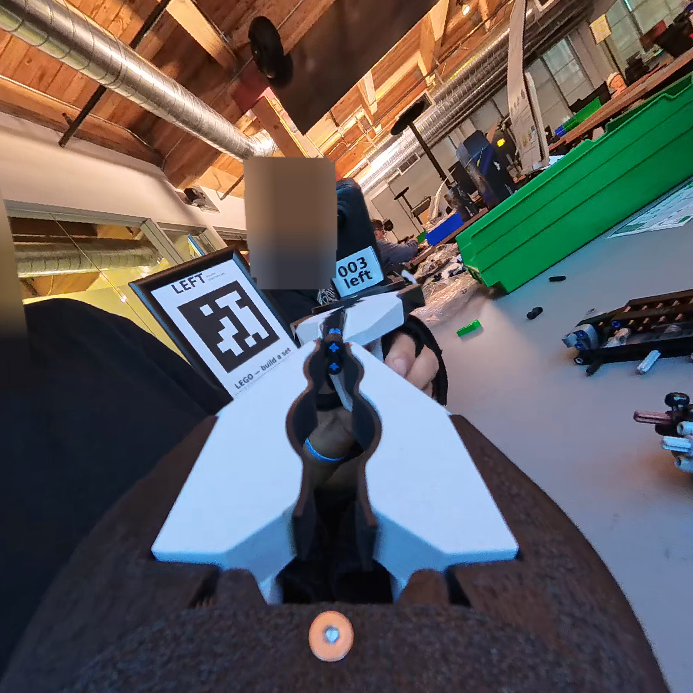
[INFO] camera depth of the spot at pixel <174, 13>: 284.1 cm
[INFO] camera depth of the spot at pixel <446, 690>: 4.0 cm
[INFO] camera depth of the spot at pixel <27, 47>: 258.3 cm
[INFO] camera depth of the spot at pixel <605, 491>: 16.6 cm
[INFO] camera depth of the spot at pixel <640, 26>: 538.6 cm
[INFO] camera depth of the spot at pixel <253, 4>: 364.5 cm
